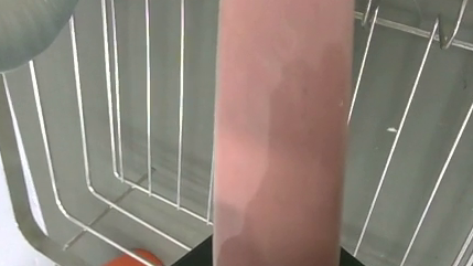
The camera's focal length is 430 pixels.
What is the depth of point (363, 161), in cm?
28.8
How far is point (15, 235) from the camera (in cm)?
52.4
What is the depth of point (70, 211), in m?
0.504
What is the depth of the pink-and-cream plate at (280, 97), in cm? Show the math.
True span ≈ 1.9 cm
Opposite edges: (214, 146), (345, 152)
Span in the image = √((345 - 214)² + (152 - 146)²) = 131 px
Distance = focal length × true span / span in the image = 430 × 1.9 / 131 = 6.2 cm
